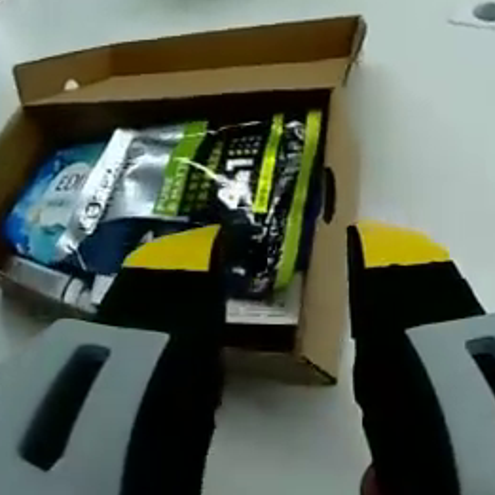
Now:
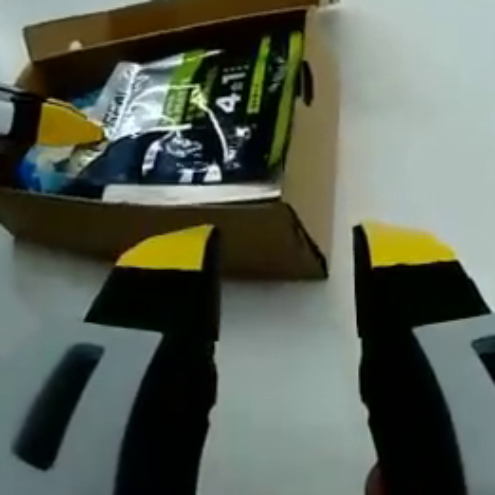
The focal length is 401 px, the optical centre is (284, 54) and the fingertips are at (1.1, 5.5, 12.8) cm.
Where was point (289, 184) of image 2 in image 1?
[304, 323]
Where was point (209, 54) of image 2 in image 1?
[213, 131]
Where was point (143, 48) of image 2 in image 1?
[140, 111]
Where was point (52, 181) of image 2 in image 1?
[40, 243]
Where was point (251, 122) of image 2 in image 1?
[258, 223]
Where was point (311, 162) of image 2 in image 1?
[330, 292]
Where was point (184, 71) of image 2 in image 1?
[185, 148]
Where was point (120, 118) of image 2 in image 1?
[111, 195]
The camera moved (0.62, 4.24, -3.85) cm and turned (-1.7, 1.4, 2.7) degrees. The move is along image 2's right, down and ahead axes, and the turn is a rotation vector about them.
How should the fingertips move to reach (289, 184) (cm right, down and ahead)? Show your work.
Same point in image 1: (304, 323)
Lens distortion: too large to triangulate
Depth ≈ 16.4 cm
Right of the camera ≈ 0.2 cm
Down from the camera ≈ 5.6 cm
Offset = (right, down, depth) − fingertips = (0.2, 5.6, 16.4) − (1.1, 5.5, 12.8) = (-0.9, 0.1, 3.6) cm
Would closing now pinch that exact spot? no
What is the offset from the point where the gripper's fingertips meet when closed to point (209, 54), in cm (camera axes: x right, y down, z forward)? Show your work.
Same point in image 1: (213, 131)
Lens distortion: small
With the camera's turn undone = (213, 131) rotated by (1.7, -1.4, -2.7) degrees = (207, 123)
Shift in y = 123 − 54 = 69 px
Pixels from centre = 123 − 54 = 69 px
Depth = (focal length × move down − pixels from centre × move ahead) ÷ shift = (401 × 4.24 − 69 × (-3.85)) ÷ 69 = (1700.24 − (-265.65)) ÷ 69 = 1965.89 ÷ 69 = 28.5 cm
Right of the camera = (x − centre x) × depth ÷ focal length = (209 − 284) × 28.5 ÷ 401 = -5.3 cm
Down from the camera = (y − centre y) × depth ÷ focal length = (54 − 54) × 28.5 ÷ 401 = 0.0 cm
Offset = (right, down, depth) − fingertips = (-5.3, 0.0, 28.5) − (1.1, 5.5, 12.8) = (-6.4, -5.5, 15.7) cm
Would closing now pinch that exact spot? no
